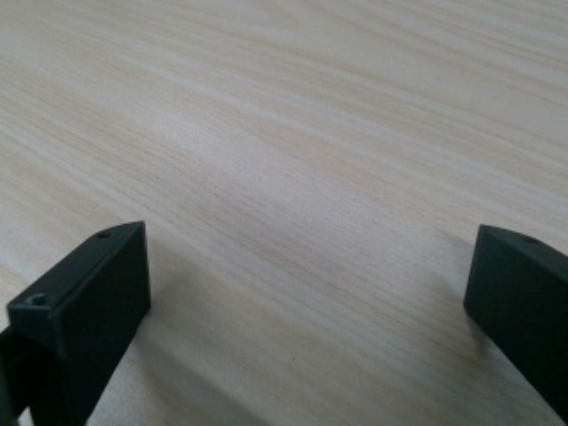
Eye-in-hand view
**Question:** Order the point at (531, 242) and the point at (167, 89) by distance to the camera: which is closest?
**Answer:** The point at (531, 242)

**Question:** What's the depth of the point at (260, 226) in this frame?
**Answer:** About 4.4 inches

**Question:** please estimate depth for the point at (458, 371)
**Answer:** About 3.8 inches

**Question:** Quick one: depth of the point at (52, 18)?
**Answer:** About 6.1 inches

